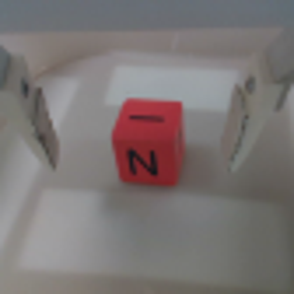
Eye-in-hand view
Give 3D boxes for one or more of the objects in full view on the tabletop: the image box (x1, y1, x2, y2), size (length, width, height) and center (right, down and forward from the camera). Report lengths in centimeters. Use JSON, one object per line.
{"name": "red letter cube", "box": [112, 98, 186, 186], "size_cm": [3.6, 3.5, 3.8], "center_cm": [0.3, -0.1, 21.3]}

